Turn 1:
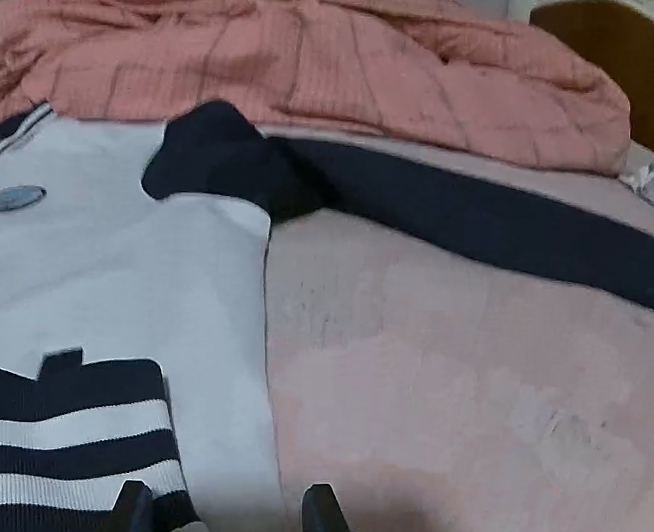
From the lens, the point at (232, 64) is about 54.2 cm away.
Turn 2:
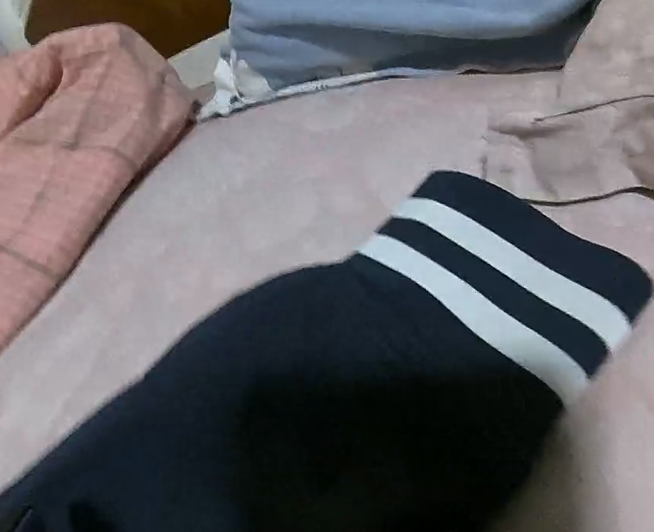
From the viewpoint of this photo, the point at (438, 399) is 10.2 cm away.
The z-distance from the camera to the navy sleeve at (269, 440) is 10.3 cm.
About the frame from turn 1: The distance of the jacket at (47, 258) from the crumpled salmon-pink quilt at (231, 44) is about 41.0 cm.
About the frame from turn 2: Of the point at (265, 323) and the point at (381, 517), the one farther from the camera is the point at (265, 323).
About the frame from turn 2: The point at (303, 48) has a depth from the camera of 34.4 cm.
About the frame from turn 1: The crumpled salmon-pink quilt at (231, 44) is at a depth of 54.4 cm.
